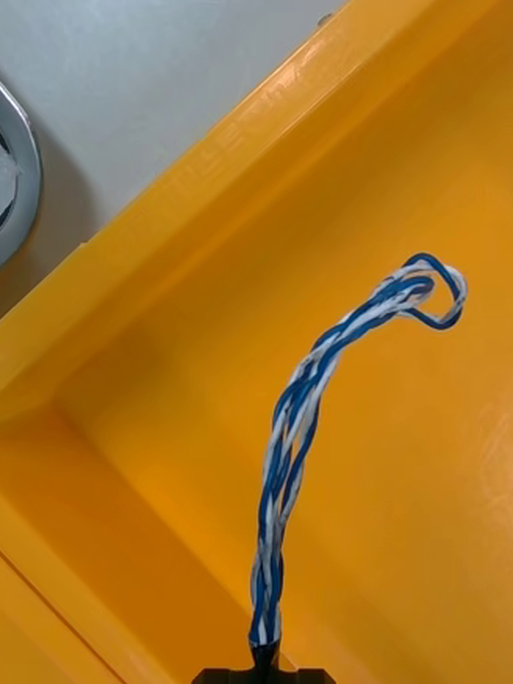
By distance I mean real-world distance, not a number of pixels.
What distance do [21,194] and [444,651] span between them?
25.5cm

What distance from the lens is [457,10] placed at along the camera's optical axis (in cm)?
22.4

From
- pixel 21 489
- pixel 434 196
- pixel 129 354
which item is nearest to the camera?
pixel 21 489

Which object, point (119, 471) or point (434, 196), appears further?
point (119, 471)

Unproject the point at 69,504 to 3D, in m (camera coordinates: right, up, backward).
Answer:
(-0.069, -0.061, -0.226)

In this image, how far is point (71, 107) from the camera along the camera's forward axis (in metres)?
0.247

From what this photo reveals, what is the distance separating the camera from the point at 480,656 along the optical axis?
262mm

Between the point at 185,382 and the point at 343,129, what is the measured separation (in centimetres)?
11.6

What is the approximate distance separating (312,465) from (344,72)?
0.494ft

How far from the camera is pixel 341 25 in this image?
17.1cm

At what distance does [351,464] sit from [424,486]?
0.032m

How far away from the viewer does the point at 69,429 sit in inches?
10.22

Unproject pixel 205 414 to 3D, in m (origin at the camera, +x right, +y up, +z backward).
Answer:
(-0.021, -0.030, -0.258)

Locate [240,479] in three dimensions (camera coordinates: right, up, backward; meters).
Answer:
(-0.007, -0.059, -0.261)

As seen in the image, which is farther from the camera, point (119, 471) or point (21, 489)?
point (119, 471)

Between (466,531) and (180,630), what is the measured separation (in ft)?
0.409

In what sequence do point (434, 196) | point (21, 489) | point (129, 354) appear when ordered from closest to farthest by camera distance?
point (21, 489) < point (434, 196) < point (129, 354)

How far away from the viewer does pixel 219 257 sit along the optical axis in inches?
9.75

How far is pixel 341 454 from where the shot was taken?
255mm

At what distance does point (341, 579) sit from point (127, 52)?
0.757 feet

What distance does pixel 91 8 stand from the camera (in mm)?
241

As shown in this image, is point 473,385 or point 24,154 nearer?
point 24,154

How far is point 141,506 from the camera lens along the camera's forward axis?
26.2cm
